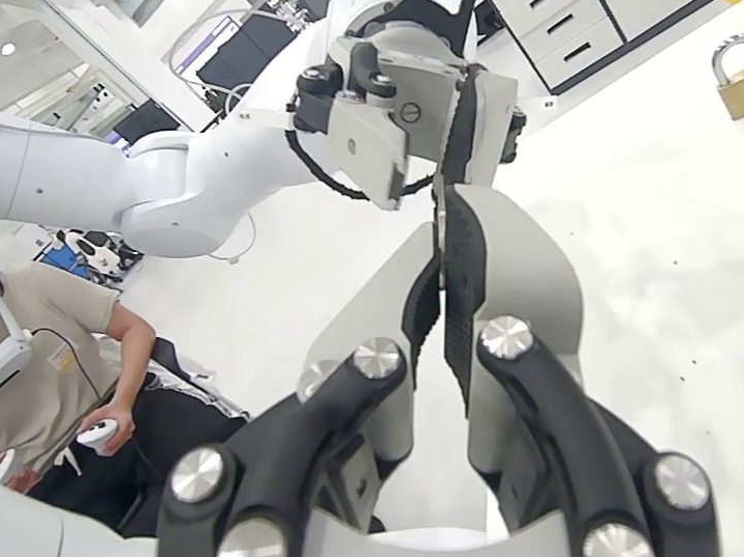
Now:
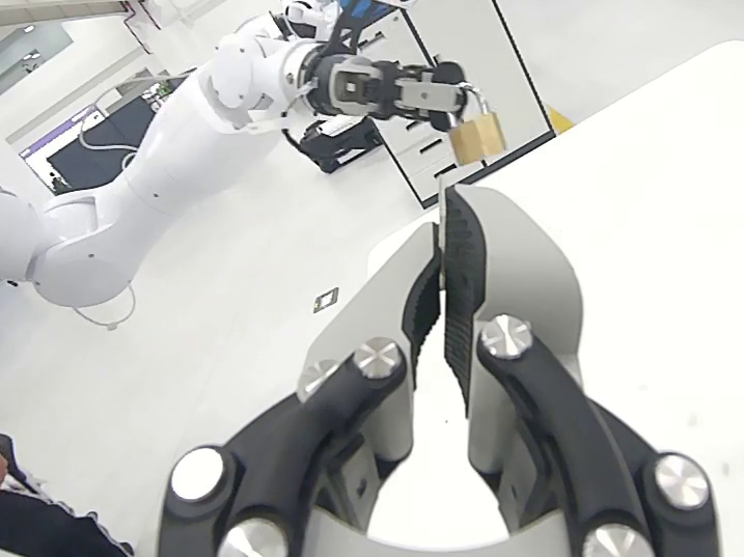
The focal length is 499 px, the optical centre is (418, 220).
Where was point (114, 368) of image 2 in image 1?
[267, 270]
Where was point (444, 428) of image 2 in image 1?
hidden
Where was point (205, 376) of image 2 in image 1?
[344, 280]
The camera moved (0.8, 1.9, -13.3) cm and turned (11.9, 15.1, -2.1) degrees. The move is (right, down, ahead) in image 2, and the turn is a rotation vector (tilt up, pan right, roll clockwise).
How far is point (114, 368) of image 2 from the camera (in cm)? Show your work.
Same point in image 1: (267, 270)
Lens distortion: too large to triangulate
Depth by eye ~ 278.6 cm
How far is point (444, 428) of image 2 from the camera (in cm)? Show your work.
Same point in image 1: hidden, so can't triangulate
Depth by eye ~ 40.0 cm
